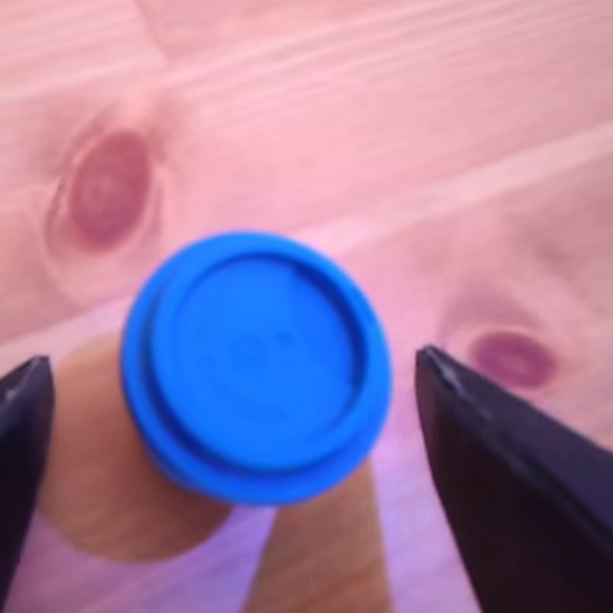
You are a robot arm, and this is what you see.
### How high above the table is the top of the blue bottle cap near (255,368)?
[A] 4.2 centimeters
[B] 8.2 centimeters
[A] 4.2 centimeters

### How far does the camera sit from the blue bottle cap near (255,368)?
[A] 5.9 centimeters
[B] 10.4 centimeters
[B] 10.4 centimeters

